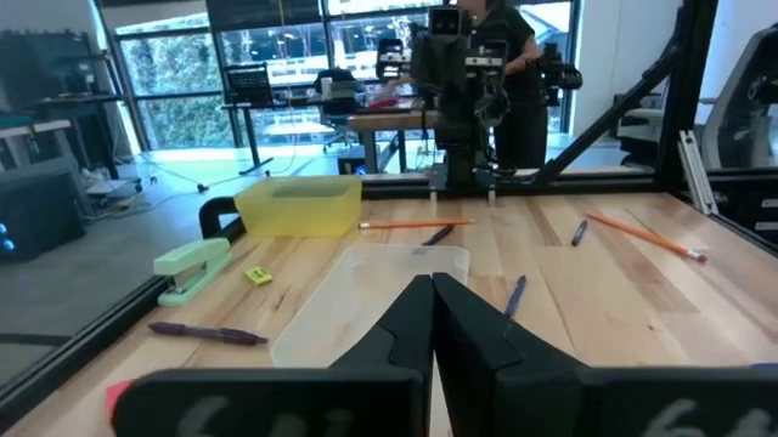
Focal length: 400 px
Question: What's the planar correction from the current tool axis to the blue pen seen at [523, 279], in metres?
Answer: 0.138 metres to the right / 0.160 metres down

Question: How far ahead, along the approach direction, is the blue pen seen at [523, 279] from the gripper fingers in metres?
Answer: Around 0.304 metres

